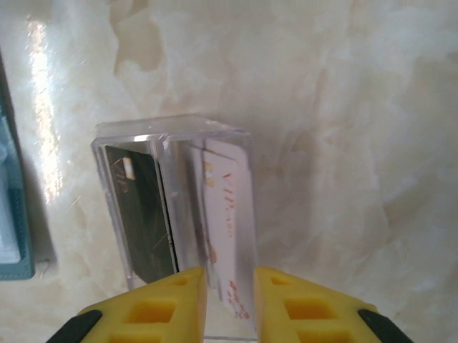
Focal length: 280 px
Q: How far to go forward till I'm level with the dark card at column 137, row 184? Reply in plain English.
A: Something like 2.0 in.
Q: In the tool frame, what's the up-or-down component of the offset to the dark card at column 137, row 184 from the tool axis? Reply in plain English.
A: 0.4 in up in the tool frame.
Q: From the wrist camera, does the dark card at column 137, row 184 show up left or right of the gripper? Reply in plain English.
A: I'd say left.
